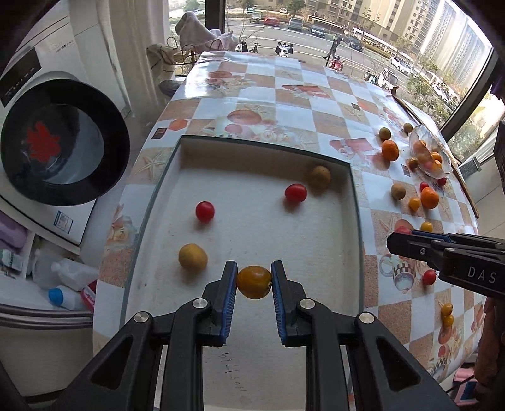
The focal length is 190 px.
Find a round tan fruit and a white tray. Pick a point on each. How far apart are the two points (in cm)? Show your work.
Round tan fruit: at (192, 256), depth: about 15.8 cm
White tray: at (244, 177), depth: about 22.6 cm
Offset across the image: about 9.0 cm
Depth offset = 22.6 - 15.8 = 6.8 cm
Distance = sqrt(offset across the image^2 + depth offset^2) = sqrt(9.0^2 + 6.8^2) = 11.3 cm
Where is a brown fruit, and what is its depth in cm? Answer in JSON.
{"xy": [253, 279], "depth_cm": 11.0}
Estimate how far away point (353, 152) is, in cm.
27.0
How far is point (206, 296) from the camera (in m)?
0.087
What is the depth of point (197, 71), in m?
0.343
